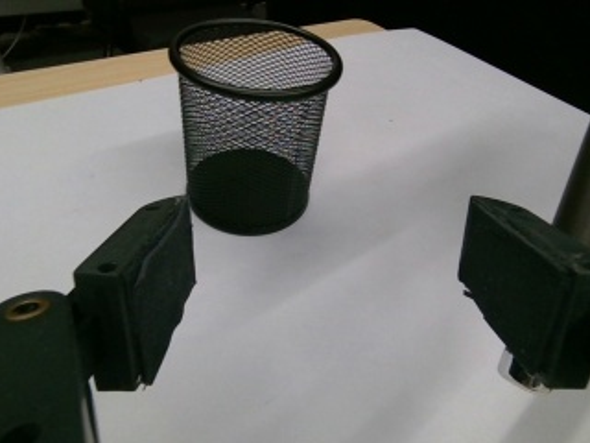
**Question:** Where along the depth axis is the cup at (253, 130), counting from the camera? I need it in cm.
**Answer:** 19.8 cm

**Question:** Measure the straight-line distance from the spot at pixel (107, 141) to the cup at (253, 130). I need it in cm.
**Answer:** 15.9 cm

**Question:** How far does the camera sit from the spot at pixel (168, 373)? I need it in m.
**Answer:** 0.186 m

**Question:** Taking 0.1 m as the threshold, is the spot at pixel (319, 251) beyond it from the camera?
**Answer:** Yes

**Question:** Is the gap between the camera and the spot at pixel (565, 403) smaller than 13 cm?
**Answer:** No

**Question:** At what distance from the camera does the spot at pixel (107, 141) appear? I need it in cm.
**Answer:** 30.1 cm

